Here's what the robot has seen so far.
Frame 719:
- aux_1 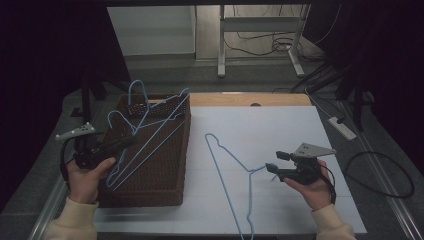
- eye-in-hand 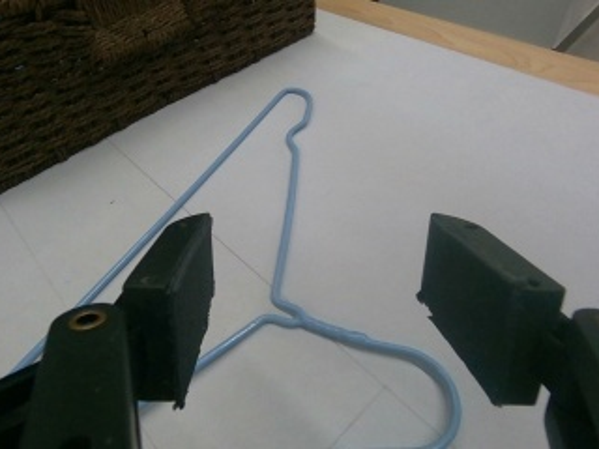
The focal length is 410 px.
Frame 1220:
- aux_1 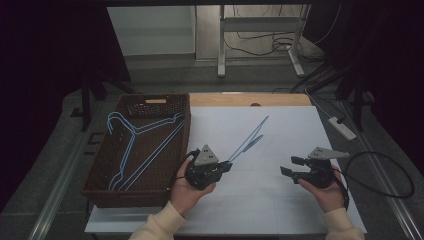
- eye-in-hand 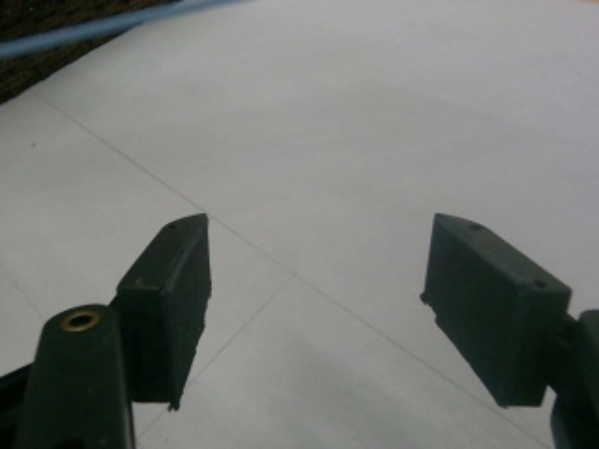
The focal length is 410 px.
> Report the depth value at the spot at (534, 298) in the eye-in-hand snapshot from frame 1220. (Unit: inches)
2.7
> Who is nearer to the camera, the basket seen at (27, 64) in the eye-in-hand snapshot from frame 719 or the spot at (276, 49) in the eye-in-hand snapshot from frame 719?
basket seen at (27, 64) in the eye-in-hand snapshot from frame 719
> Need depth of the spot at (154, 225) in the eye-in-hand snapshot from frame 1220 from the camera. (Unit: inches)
8.5
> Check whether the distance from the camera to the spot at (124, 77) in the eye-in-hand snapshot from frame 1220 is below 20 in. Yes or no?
Yes.
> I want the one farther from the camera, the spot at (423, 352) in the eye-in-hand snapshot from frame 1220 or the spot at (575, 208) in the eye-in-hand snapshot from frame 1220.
spot at (575, 208) in the eye-in-hand snapshot from frame 1220
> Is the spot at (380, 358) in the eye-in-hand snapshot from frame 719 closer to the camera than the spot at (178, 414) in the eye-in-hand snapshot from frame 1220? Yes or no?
No.
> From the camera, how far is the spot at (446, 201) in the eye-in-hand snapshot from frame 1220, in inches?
8.1
